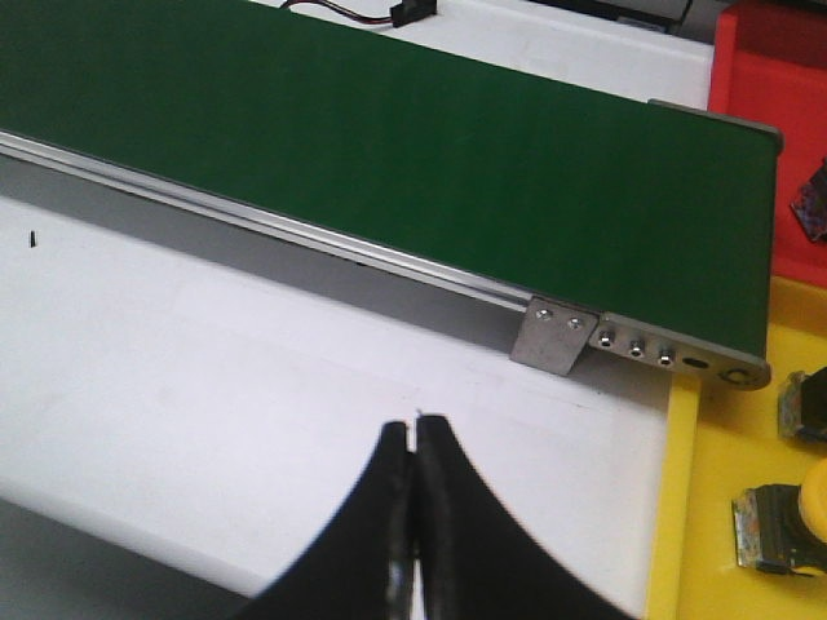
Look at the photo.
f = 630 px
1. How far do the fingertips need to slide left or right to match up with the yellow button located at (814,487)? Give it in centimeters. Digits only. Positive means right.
+15.9
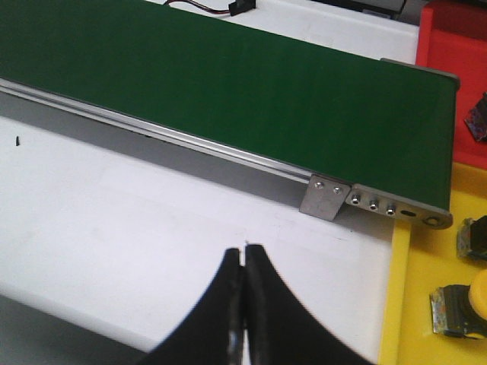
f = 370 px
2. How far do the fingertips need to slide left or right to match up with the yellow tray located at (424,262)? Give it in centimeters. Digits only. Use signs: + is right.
+16.2
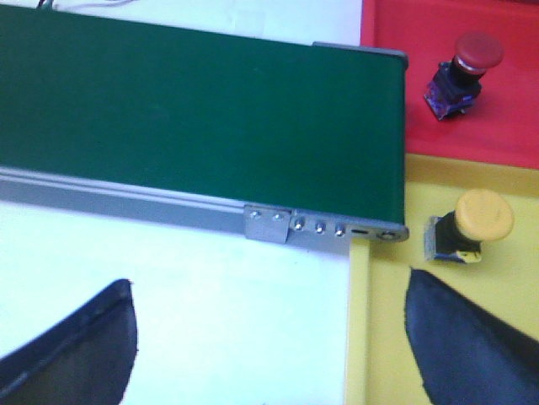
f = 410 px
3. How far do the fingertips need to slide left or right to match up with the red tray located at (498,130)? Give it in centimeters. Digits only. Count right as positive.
+21.5
